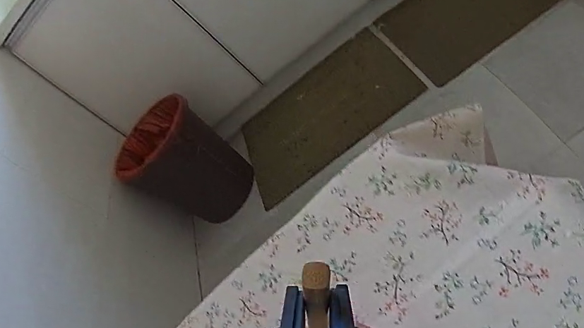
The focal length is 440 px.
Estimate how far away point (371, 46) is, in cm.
117.1
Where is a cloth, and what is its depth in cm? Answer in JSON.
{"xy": [510, 293], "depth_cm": 40.0}
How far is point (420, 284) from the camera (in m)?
0.467
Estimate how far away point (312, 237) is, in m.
0.577
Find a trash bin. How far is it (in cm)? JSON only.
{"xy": [174, 156], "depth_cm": 97.4}
